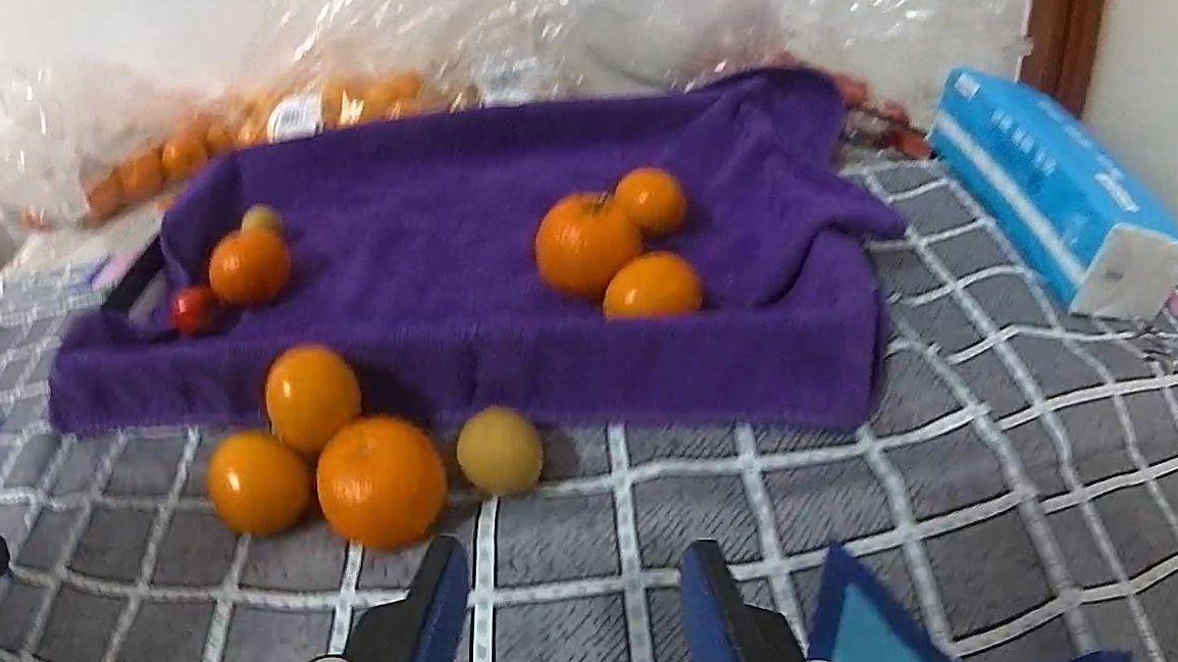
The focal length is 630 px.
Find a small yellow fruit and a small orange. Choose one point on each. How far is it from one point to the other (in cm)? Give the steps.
Small yellow fruit: pixel (501, 454), depth ≈ 18.4 cm
Small orange: pixel (382, 476), depth ≈ 17.2 cm
Offset across the image ≈ 3.3 cm
Depth offset = 18.4 − 17.2 = 1.2 cm
Straight-line distance = √(offset across the image² + depth offset²) = √(3.3² + 1.2²) = 3.5 cm
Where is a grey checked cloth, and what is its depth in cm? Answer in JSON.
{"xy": [1057, 486], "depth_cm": 16.7}
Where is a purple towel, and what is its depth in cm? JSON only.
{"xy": [410, 223], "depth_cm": 30.9}
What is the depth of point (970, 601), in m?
0.147
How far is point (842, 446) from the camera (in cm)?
19.3
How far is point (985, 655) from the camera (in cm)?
13.6
